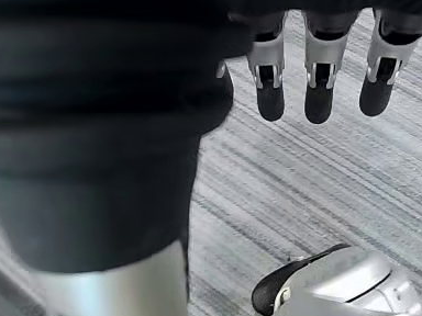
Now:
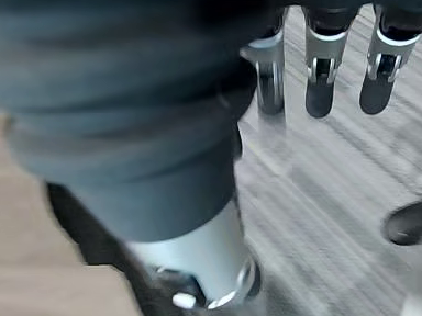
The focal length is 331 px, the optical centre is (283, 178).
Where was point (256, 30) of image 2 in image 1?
on the gripper
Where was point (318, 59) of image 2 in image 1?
on the gripper
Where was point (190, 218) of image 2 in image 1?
on the gripper
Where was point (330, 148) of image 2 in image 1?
[203, 211]
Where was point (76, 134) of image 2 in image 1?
moved
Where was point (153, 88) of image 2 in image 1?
on the gripper
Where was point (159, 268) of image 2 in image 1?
on the gripper
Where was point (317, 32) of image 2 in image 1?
on the gripper
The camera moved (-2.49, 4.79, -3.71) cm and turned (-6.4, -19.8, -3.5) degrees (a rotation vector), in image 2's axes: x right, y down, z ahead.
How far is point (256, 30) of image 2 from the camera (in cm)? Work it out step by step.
Match in image 1: it moves with the camera, so can't triangulate
Depth ≈ 6.8 cm
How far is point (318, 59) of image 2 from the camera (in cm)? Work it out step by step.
Match in image 1: it moves with the camera, so can't triangulate
Depth ≈ 16.1 cm
